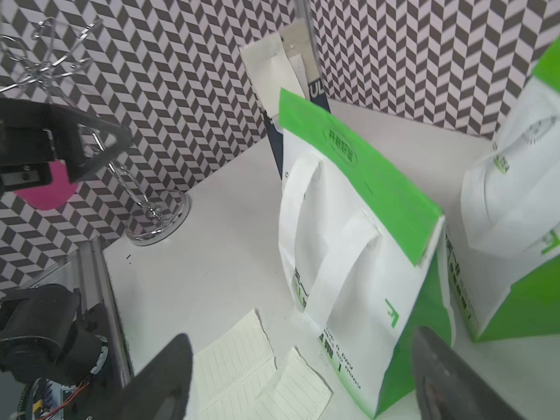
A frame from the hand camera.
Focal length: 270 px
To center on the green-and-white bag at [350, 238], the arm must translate right.
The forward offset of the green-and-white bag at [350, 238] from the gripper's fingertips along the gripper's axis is 4 inches.
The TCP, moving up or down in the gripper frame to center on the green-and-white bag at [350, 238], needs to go 1 inch down.
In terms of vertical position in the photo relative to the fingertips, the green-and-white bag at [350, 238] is further up.
